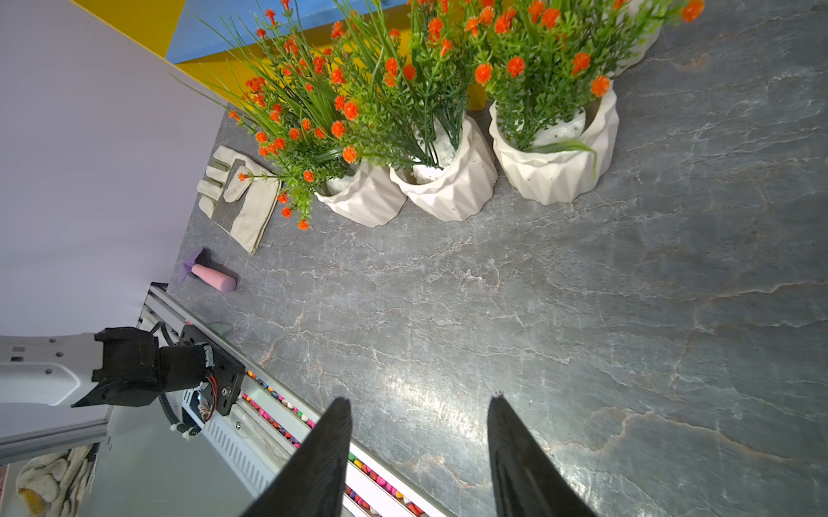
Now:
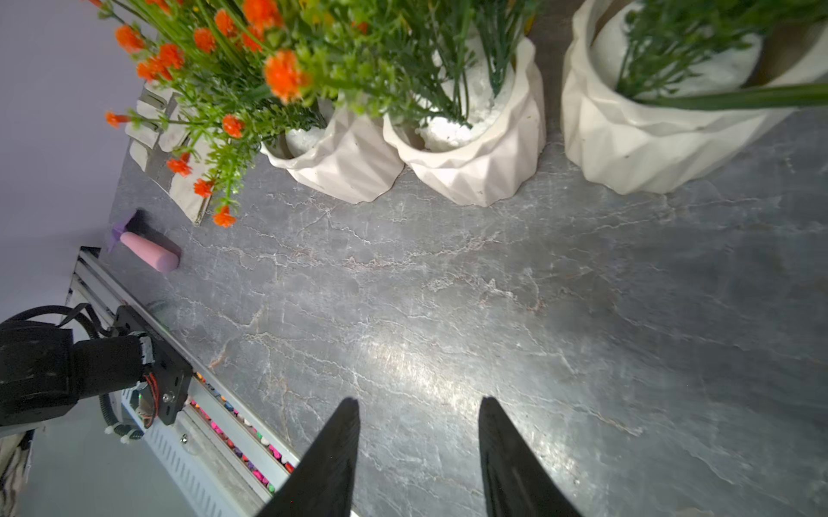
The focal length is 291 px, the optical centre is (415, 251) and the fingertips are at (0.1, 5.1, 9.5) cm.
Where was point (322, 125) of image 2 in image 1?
[351, 174]
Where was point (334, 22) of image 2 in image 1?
[362, 127]
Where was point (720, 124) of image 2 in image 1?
[561, 158]
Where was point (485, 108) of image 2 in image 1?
[450, 157]
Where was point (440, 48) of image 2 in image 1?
[416, 132]
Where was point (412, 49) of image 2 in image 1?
[401, 133]
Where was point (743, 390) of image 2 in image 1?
[626, 322]
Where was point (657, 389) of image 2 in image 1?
[577, 329]
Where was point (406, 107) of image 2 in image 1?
[400, 160]
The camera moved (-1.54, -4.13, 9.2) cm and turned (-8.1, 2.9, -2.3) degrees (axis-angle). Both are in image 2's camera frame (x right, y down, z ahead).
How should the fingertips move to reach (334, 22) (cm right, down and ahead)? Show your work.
In image 1: (362, 127)
Lens distortion: small, but non-square pixels can throw off triangulation
Depth by eye ≈ 7.6 cm
Right of the camera ≈ -2.1 cm
Down from the camera ≈ -5.6 cm
From the fingertips = (right, down, depth) - fingertips = (-2.1, -5.6, 7.6) - (0.1, 5.1, 9.5) = (-2.2, -10.7, -1.9) cm
Is that point where the fingertips would close? no
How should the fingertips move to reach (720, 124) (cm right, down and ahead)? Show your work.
In image 1: (561, 158)
Lens distortion: small
With the camera's turn undone = (561, 158) rotated by (8.1, -2.9, 2.3) degrees = (555, 119)
Shift in x = 555 - 720 = -165 px
Pixels from centre = 555 - 415 = 140 px
Depth = (focal length · move right - pixels from centre · move ahead) / shift = (291 · (-1.54) - 140 · 9.2) / (-165) = (-448.14 - 1288) / (-165) = -1736.14 / (-165) = 10.5 cm
Right of the camera ≈ 11.1 cm
Down from the camera ≈ -4.3 cm
From the fingertips = (right, down, depth) - fingertips = (11.1, -4.3, 10.5) - (0.1, 5.1, 9.5) = (11.0, -9.4, 1.0) cm
Is that point where the fingertips would close? no
